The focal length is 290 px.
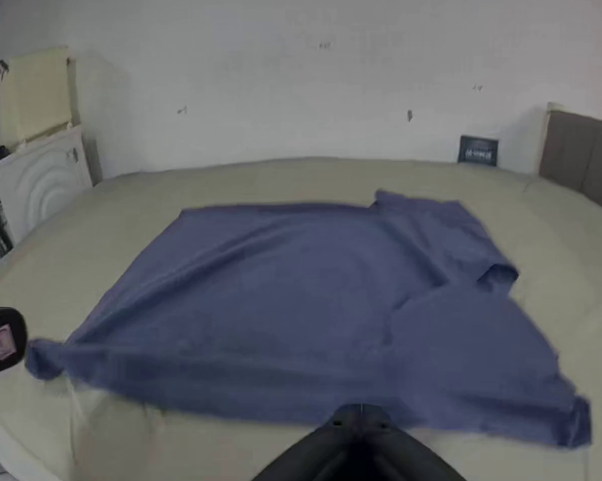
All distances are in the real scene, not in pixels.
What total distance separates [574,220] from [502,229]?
25.2cm

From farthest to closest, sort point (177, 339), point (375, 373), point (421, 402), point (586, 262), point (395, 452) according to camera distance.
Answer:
point (586, 262)
point (177, 339)
point (375, 373)
point (421, 402)
point (395, 452)

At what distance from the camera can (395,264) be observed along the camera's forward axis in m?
0.383

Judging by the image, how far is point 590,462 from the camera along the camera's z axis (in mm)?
97

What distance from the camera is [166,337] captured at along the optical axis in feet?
0.988

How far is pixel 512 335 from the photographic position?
22.6cm

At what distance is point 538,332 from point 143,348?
44.6cm

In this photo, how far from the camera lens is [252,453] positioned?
0.186 metres

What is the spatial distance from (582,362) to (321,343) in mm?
305

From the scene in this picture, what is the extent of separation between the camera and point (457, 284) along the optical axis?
32.0 centimetres

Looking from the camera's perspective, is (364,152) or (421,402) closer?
(421,402)

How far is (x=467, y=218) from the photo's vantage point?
480 millimetres

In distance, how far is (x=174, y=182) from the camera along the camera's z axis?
3.371 ft

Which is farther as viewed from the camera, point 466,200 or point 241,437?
point 466,200

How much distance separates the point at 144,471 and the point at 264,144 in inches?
46.56

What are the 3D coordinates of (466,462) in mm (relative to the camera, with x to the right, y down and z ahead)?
(120, 171, 147)

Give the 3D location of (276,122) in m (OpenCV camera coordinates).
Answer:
(-0.117, -0.489, 1.144)

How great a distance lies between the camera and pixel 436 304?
292mm

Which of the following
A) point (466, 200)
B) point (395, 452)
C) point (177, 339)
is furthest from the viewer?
point (466, 200)

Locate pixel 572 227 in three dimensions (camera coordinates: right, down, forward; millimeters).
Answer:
(599, -58, 445)

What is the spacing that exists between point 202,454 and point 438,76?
49.85 inches

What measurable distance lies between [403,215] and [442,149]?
0.764 meters

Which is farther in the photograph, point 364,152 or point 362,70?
point 364,152
